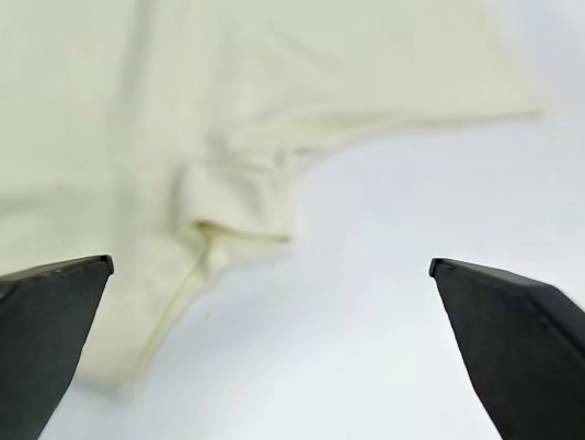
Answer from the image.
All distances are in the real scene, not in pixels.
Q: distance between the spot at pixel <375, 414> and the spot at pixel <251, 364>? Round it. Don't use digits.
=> three inches
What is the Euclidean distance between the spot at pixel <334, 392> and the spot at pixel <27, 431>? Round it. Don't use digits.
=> six inches
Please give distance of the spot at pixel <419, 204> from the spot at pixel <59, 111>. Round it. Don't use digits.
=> nine inches
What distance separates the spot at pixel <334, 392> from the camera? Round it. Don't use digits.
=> seven inches
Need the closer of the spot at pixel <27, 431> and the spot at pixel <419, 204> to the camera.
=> the spot at pixel <27, 431>
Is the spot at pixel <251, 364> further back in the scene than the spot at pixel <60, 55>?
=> nope
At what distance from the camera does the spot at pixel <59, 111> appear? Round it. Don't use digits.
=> eight inches
